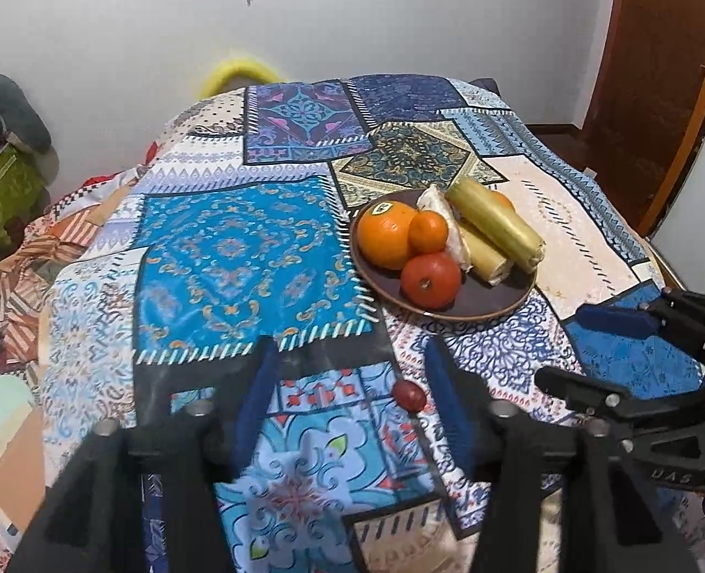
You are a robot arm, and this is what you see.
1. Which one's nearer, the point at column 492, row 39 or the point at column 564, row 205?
Looks like the point at column 564, row 205.
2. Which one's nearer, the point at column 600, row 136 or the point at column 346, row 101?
Looks like the point at column 346, row 101.
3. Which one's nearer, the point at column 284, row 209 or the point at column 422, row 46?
Looks like the point at column 284, row 209.
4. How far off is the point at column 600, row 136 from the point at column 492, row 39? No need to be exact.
The distance is about 100 centimeters.
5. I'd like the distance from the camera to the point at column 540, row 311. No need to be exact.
29 centimeters from the camera.
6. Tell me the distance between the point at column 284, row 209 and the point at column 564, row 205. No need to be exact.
About 38 centimeters, straight-line.
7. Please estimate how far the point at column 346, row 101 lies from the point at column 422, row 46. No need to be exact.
I'd say 97 centimeters.
